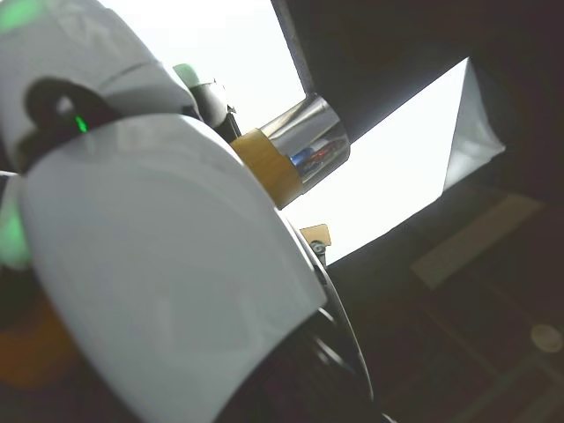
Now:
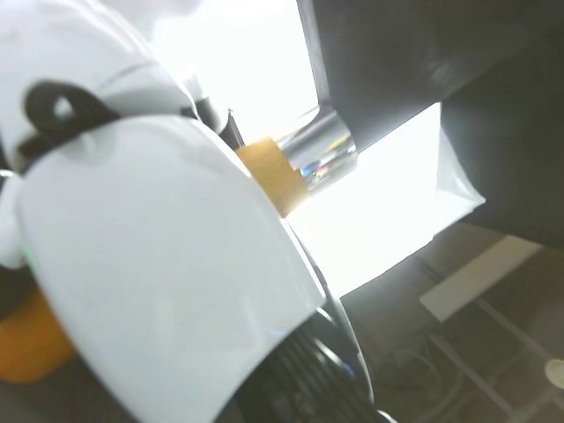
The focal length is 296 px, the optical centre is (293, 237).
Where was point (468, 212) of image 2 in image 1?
[484, 163]
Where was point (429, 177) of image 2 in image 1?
[448, 117]
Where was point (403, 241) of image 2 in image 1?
[411, 197]
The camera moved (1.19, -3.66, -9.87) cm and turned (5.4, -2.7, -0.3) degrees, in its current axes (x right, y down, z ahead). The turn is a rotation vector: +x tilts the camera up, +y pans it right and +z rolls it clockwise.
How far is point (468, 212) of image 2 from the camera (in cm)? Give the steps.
Match in image 1: (484, 163)
Lens distortion: too large to triangulate
Depth by eye ~ 70.1 cm
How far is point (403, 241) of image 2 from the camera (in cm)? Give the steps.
Match in image 1: (411, 197)
Lens distortion: small
Corrected for the turn = (411, 197) rotated by (-5.4, 2.7, 0.3) degrees = (427, 225)
Parallax in x = 427 - 403 = 24 px
Pixels from centre = 427 - 293 = 134 px
Depth = (focal length * move right - pixels from centre * move ahead) / parallax = (296 * 1.19 - 134 * (-9.87)) / 24 = (352.24 - (-1322.58)) / 24 = 1674.82 / 24 = 69.8 cm
